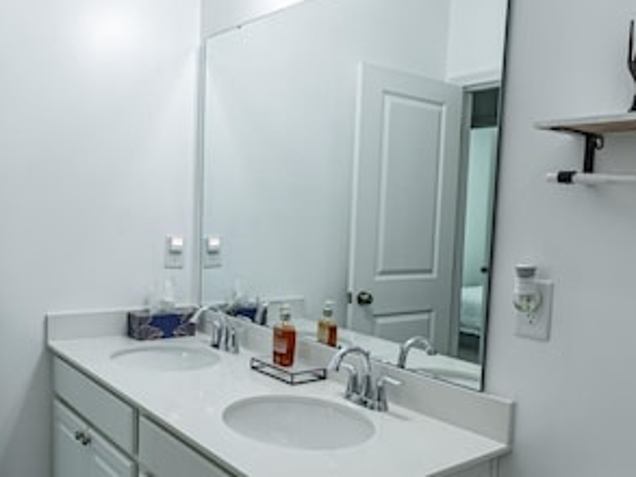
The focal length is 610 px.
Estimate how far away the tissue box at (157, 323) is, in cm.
227.0
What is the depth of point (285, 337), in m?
1.85
